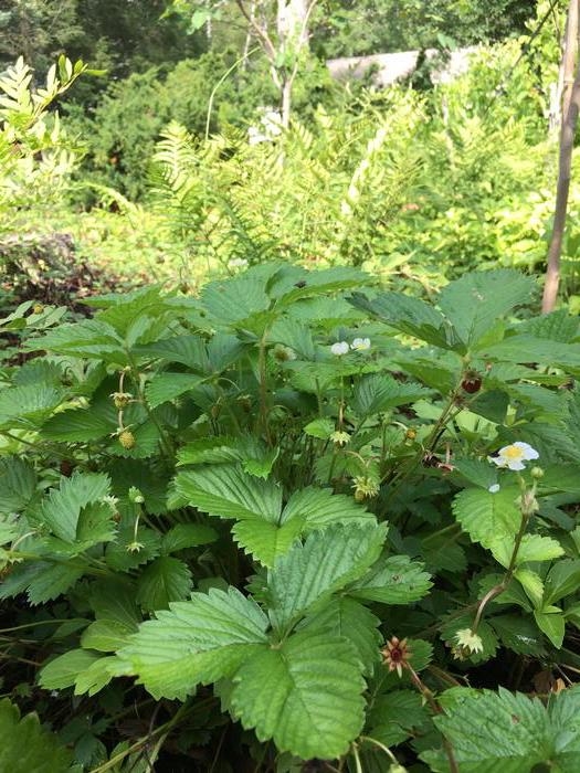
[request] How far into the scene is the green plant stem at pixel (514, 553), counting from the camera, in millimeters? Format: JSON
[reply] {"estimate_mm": 263}
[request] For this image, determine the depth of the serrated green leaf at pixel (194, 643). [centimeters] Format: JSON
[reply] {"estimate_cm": 23.8}
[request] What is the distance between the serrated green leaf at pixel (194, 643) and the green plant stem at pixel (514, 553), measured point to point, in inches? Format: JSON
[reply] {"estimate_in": 3.9}
